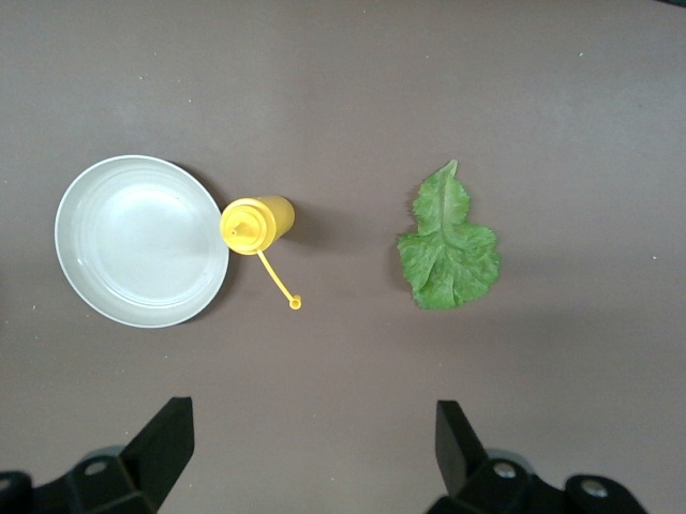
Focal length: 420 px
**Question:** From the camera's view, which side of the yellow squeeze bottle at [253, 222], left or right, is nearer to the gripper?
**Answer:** Right.

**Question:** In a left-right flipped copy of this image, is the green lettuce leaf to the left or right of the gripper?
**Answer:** Left.

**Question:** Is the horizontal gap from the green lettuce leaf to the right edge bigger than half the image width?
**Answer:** No.

